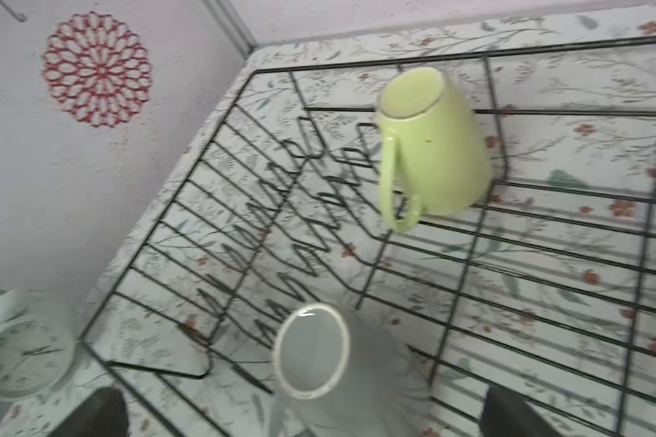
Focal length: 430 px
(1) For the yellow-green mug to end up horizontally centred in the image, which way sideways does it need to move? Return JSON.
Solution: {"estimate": "left"}
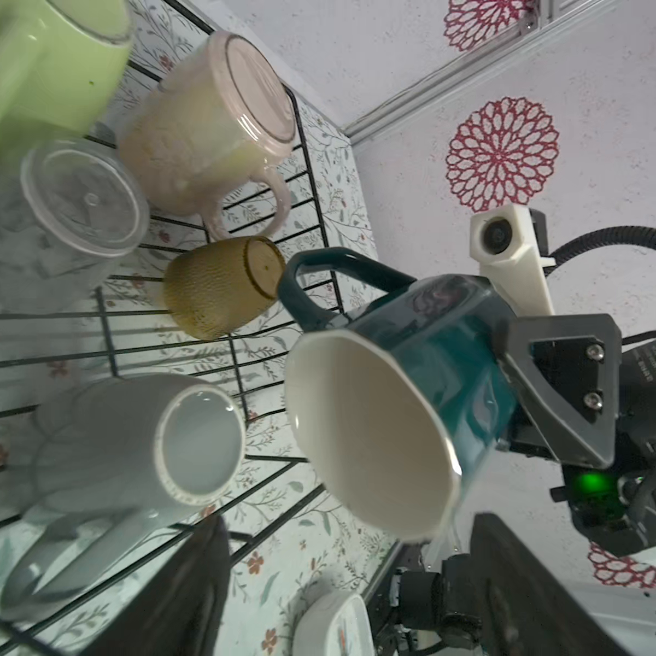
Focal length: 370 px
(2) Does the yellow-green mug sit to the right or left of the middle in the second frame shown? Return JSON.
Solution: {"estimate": "left"}
